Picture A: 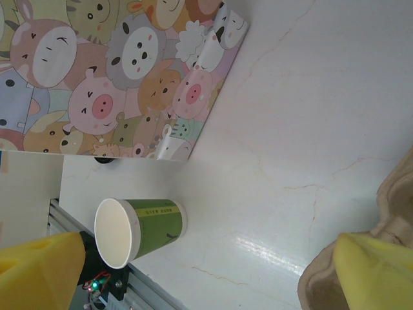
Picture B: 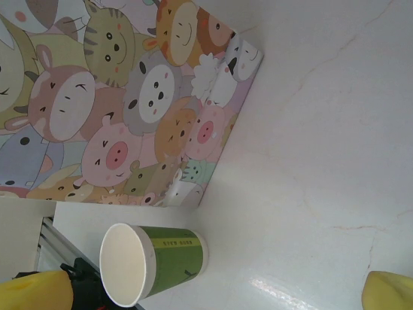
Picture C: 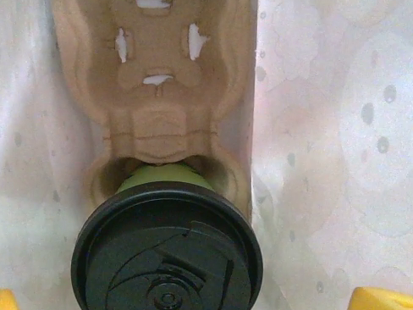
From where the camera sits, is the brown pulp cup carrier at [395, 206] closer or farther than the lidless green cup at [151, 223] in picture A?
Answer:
closer
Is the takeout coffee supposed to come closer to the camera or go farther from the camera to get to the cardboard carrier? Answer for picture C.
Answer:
farther
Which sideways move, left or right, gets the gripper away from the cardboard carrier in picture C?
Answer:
right
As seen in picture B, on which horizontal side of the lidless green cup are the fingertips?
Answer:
right
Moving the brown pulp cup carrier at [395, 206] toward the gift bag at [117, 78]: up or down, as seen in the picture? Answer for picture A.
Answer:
up
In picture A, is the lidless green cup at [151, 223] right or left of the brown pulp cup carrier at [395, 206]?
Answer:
left
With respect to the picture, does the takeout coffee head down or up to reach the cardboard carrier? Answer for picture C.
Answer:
up
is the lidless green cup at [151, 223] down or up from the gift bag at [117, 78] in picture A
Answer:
down
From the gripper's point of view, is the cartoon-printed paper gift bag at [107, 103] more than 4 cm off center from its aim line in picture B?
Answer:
yes
